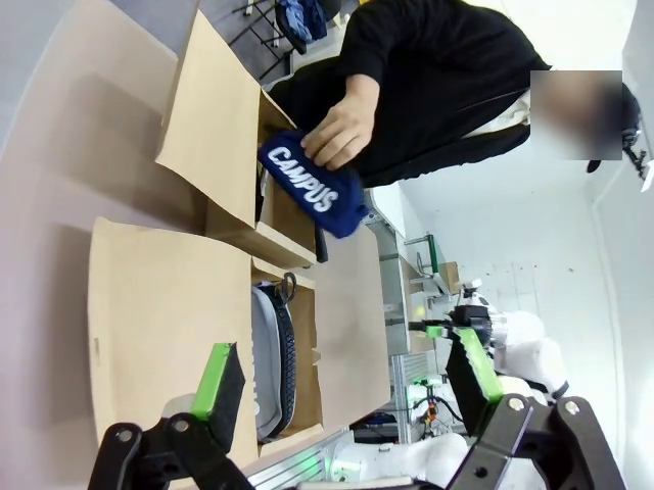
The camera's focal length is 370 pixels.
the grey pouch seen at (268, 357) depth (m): 0.5
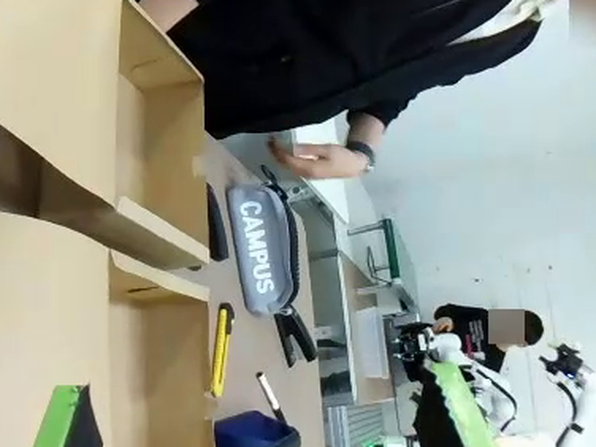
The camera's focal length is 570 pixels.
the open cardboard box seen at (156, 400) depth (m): 0.6
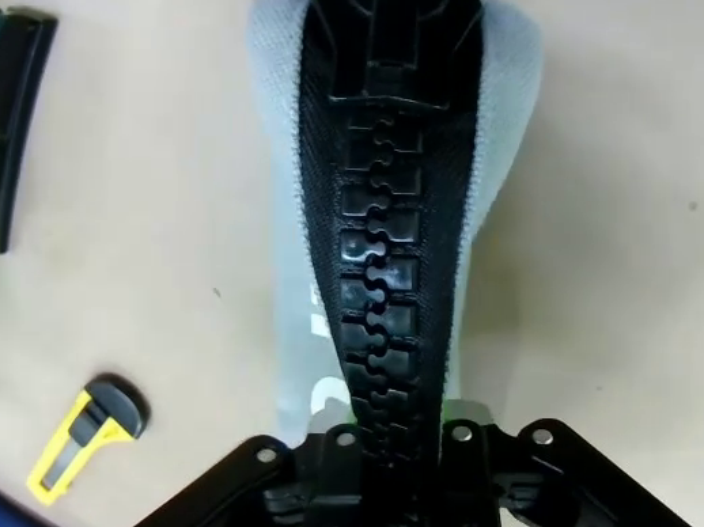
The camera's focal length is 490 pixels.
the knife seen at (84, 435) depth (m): 0.2
